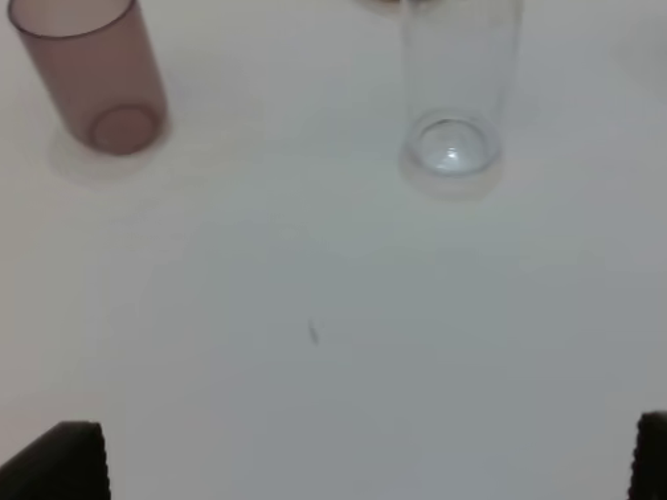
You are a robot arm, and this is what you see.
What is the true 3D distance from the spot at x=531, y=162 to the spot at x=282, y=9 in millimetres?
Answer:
Somewhere around 219 mm.
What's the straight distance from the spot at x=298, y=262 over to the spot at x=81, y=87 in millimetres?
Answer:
Just about 152 mm.
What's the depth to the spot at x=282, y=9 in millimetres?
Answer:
569 mm or so.
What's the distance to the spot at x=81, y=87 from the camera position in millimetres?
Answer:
Around 439 mm.
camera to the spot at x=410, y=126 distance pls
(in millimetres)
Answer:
Estimated at 467 mm.
